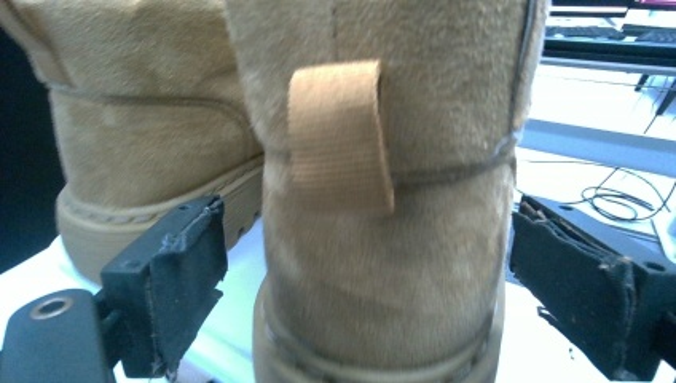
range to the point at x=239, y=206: 20.1 centimeters
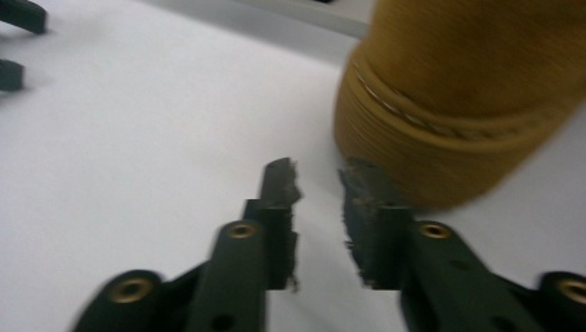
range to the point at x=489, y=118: 9.5 centimeters
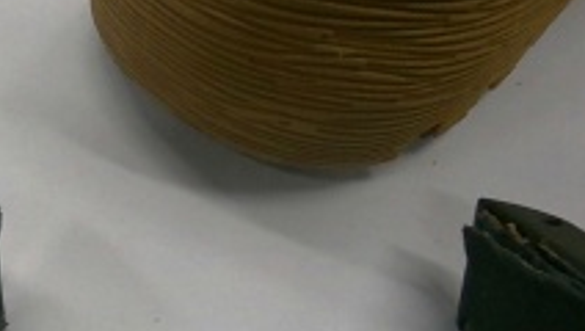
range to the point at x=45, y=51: 12.7 centimeters
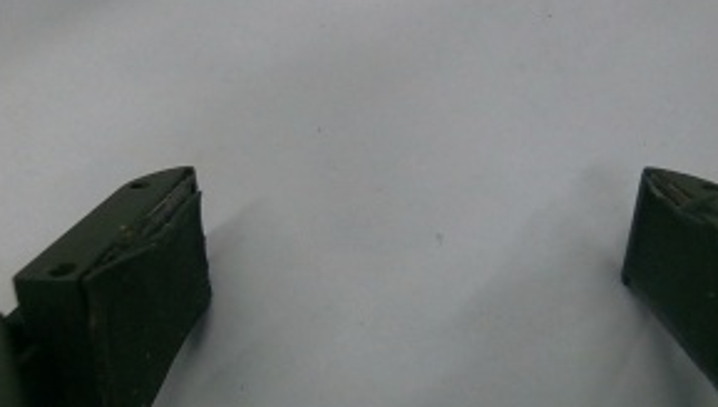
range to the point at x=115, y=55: 12.9 centimeters
